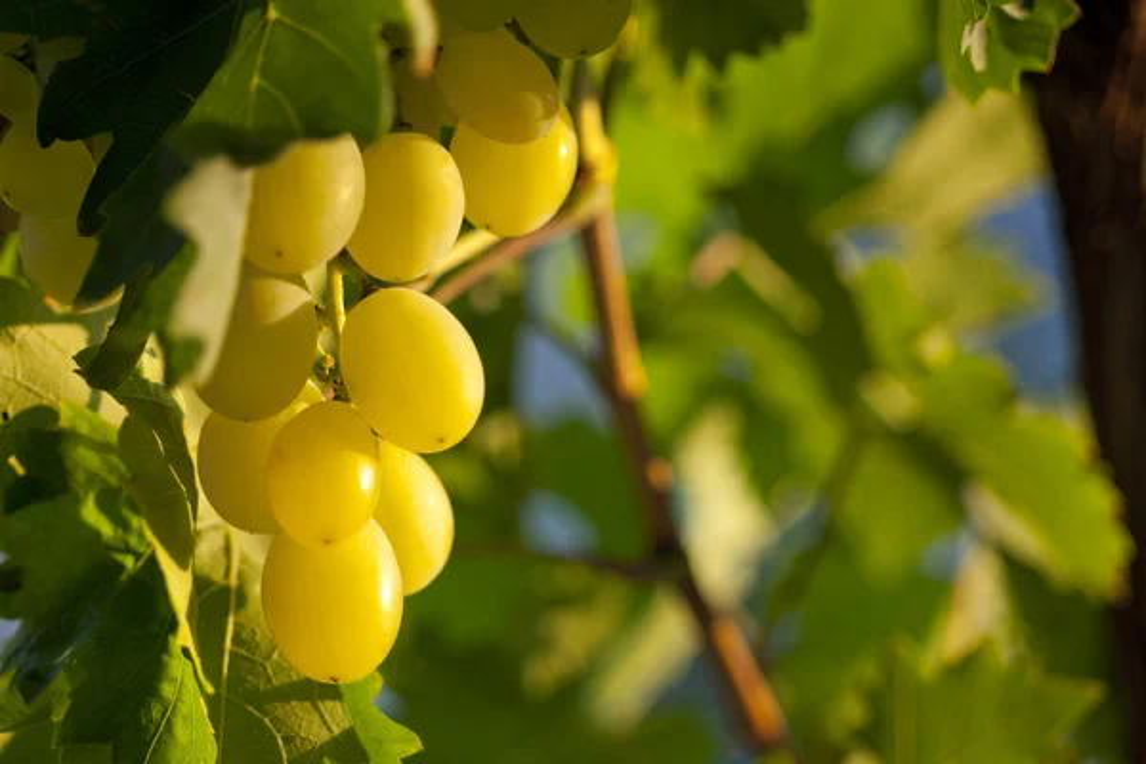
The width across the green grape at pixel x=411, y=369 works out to 2 cm.
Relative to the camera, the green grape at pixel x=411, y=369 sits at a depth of 28 cm.
